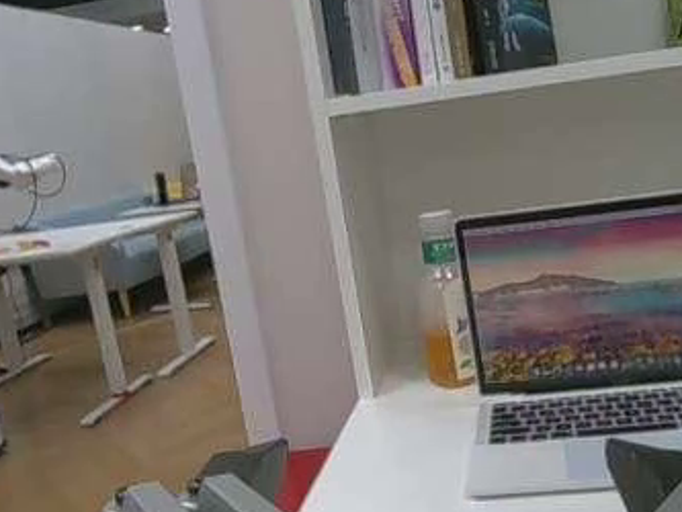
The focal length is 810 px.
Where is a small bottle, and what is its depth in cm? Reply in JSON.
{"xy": [449, 345], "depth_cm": 86.0}
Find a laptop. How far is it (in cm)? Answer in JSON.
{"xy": [621, 316], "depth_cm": 75.4}
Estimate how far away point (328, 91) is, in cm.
82.7
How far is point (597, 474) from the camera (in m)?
0.612
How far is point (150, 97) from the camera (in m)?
6.101
